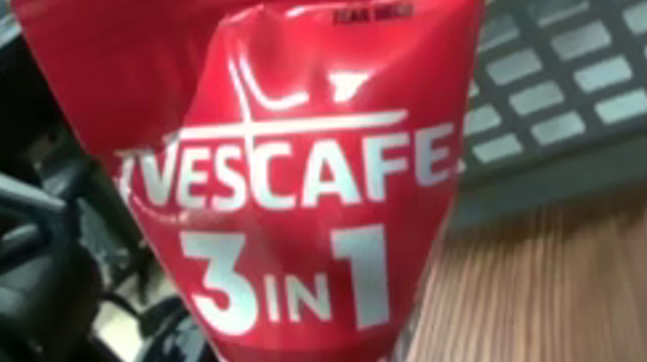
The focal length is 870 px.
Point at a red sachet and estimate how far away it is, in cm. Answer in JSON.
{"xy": [254, 57], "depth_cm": 6.6}
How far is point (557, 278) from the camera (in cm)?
43.2
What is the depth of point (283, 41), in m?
0.07
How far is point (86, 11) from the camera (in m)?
0.07
